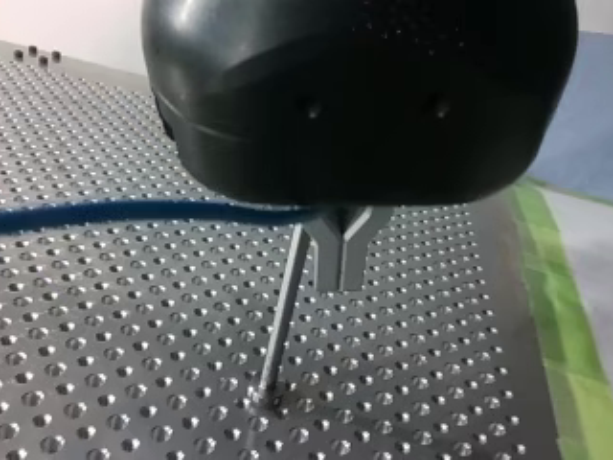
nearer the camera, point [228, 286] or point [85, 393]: point [85, 393]
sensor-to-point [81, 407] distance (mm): 261
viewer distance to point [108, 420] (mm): 257
